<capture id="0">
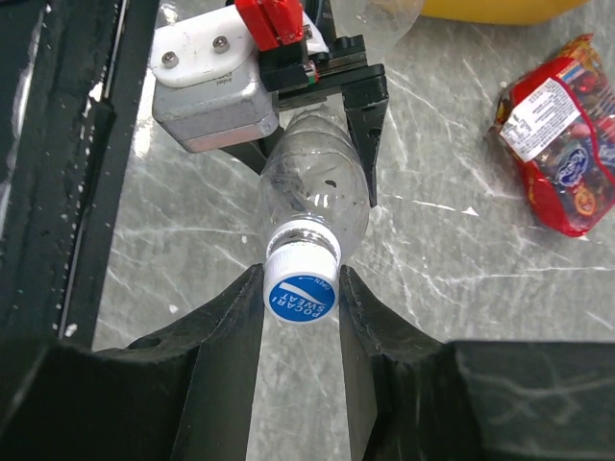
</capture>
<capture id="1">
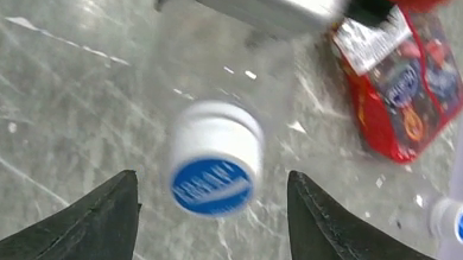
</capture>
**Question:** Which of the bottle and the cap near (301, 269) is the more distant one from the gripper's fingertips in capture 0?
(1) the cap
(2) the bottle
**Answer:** (2) the bottle

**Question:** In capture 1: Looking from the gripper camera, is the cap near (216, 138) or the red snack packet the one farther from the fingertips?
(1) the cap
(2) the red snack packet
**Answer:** (2) the red snack packet

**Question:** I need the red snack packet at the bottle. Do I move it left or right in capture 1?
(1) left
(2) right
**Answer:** (1) left

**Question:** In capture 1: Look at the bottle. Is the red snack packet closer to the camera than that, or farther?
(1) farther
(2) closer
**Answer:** (1) farther

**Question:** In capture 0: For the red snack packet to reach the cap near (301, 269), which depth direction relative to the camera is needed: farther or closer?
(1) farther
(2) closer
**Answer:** (2) closer

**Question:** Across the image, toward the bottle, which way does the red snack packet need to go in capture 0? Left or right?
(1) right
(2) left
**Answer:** (2) left

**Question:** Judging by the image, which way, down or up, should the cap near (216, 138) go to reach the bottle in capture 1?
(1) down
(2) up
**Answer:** (2) up

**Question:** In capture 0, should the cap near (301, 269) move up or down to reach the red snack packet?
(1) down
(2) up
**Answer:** (2) up

